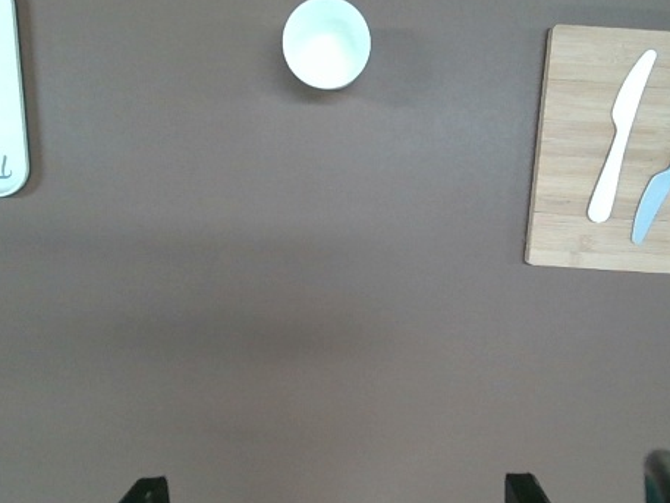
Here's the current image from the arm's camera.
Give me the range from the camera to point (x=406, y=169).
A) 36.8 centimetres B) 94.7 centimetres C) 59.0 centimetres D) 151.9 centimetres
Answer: C
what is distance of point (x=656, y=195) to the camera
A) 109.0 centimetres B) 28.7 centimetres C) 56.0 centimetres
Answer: C
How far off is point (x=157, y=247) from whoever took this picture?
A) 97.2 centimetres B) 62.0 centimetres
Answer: B
